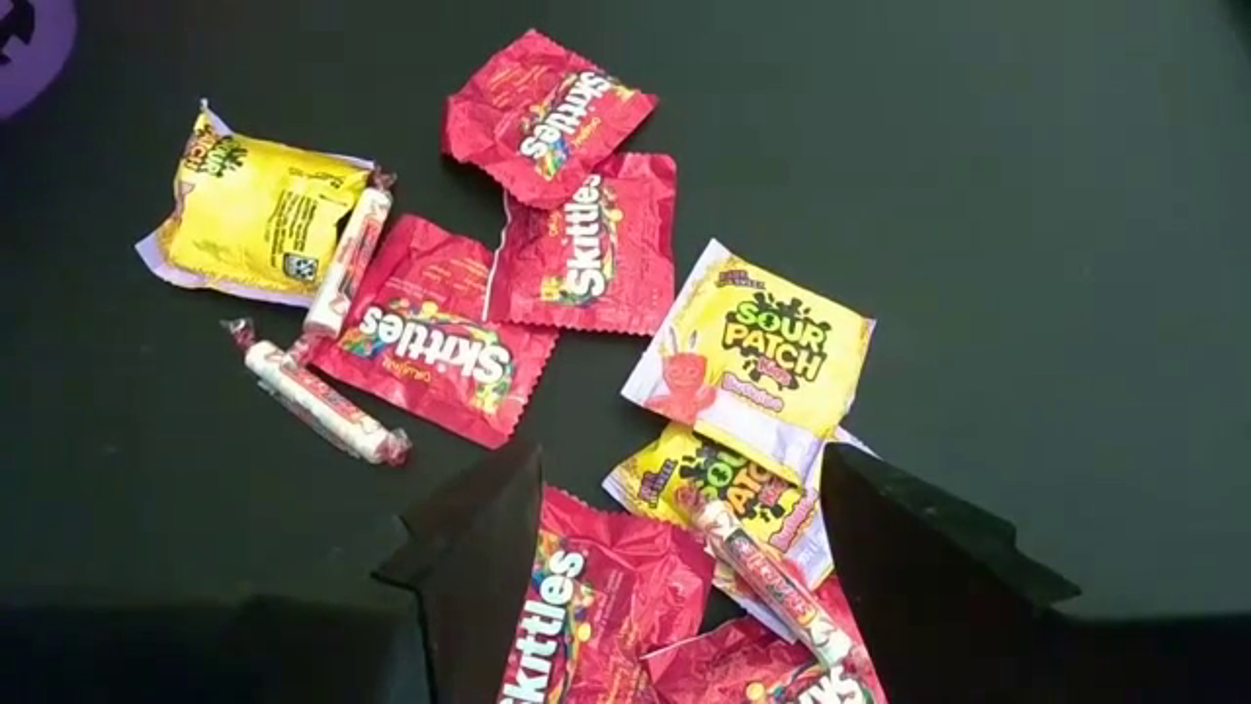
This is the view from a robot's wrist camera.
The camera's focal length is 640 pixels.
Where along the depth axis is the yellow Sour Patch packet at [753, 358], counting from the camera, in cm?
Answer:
23.3 centimeters.
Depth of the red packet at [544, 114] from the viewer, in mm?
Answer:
It's 268 millimeters away.
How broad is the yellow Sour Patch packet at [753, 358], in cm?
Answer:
The yellow Sour Patch packet at [753, 358]: about 7.5 centimeters.
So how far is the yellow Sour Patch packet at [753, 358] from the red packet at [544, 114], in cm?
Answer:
13.6 centimeters
